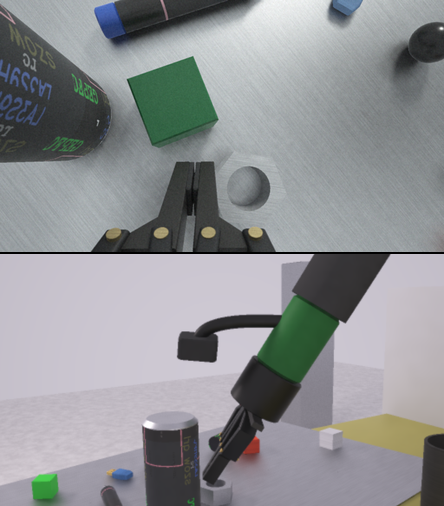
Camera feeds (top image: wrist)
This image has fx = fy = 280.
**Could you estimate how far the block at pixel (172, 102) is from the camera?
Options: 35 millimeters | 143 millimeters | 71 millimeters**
143 millimeters

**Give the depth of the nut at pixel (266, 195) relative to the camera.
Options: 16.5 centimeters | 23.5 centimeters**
16.5 centimeters

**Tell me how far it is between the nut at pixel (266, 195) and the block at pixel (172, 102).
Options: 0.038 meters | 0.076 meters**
0.076 meters

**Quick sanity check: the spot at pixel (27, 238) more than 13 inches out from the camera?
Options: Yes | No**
No

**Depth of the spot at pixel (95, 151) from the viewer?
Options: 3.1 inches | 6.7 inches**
6.7 inches

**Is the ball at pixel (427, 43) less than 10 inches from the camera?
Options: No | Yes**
Yes

